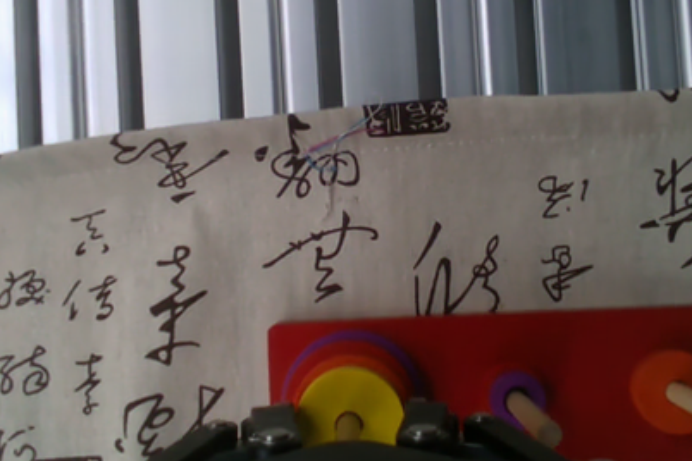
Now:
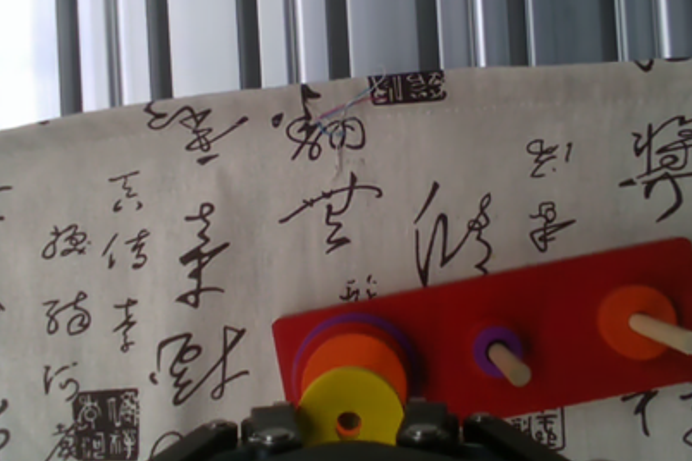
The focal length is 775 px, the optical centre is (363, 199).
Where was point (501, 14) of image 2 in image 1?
[509, 38]
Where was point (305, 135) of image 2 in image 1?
[292, 169]
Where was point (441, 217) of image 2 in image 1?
[443, 262]
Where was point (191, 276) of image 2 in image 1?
[163, 328]
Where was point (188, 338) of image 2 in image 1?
[159, 399]
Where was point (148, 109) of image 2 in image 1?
[115, 141]
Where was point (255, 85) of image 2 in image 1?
[237, 115]
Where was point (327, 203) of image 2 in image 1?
[317, 246]
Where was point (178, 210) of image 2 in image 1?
[149, 254]
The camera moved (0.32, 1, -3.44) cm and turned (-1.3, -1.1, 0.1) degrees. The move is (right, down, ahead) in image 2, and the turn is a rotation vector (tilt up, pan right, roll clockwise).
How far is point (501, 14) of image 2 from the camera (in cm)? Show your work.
Match in image 1: (509, 38)
Lens distortion: small
Corrected for the turn = (509, 38) rotated by (1.3, 1.1, -0.1) degrees = (525, 19)
Disparity in x = 525 − 501 = 24 px
Pixels from centre = 525 − 363 = 162 px
Depth = (focal length × move right − pixels from centre × move ahead) / disparity = (775 × 0.32 − 162 × (-3.44)) / 24 = (248 − (-557.28)) / 24 = 805.28 / 24 = 33.6 cm
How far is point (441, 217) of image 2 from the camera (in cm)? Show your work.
Match in image 1: (443, 262)
Lens distortion: small
Corrected for the turn = (443, 262) rotated by (1.3, 1.1, -0.1) degrees = (458, 244)
Disparity in y = 244 − 217 = 27 px
Pixels from centre = 244 − 199 = 45 px
Depth = (focal length × move down − pixels from centre × move ahead) / disparity = (775 × 1 − 45 × (-3.44)) / 27 = (775 − (-154.8)) / 27 = 929.8 / 27 = 34.4 cm
